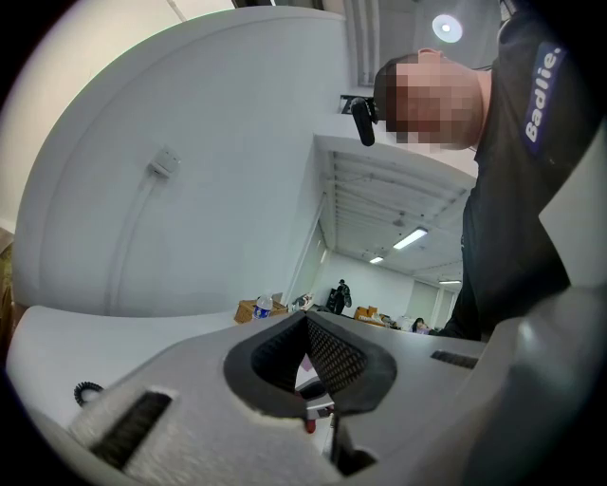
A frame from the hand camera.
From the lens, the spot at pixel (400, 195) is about 1.82 m away.
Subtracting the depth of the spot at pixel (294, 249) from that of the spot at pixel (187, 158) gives -1.36 m.
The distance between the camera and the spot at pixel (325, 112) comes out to 1.36 m.
